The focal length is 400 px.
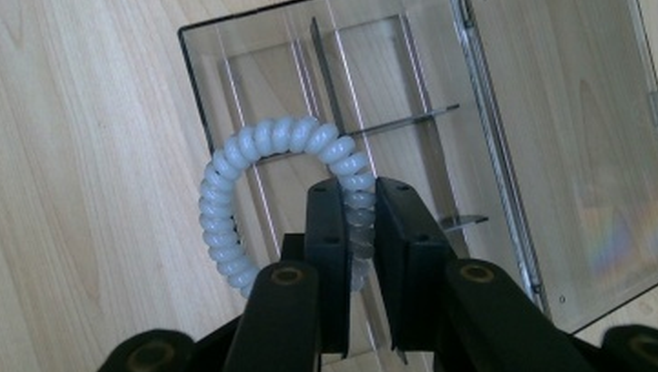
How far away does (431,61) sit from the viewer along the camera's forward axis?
0.225 metres

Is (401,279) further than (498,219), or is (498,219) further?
(498,219)

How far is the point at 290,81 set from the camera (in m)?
0.219

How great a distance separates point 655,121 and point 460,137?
12.1 cm

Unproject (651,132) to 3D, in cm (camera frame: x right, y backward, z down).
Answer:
(19.3, -23.8, -3.2)

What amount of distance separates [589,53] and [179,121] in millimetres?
239

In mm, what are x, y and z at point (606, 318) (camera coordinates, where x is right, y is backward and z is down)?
(166, -238, 79)

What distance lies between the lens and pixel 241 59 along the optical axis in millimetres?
215

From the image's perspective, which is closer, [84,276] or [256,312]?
[256,312]

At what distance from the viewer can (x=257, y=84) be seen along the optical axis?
0.713ft

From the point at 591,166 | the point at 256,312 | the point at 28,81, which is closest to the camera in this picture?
the point at 256,312

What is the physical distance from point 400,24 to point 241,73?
9.3cm

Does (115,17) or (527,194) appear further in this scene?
(527,194)

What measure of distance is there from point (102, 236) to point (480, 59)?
0.212 meters

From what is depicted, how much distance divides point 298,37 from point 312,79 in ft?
0.078

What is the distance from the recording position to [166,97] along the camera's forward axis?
0.214 metres

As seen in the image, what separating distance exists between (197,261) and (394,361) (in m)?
0.125

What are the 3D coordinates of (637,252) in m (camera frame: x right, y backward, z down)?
(0.184, -0.237, 0.040)

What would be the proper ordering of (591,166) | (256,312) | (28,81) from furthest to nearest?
(591,166)
(28,81)
(256,312)

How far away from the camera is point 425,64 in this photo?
0.736 ft

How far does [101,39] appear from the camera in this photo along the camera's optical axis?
0.210 m

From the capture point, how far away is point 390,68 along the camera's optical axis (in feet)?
0.732

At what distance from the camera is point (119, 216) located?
0.701 feet
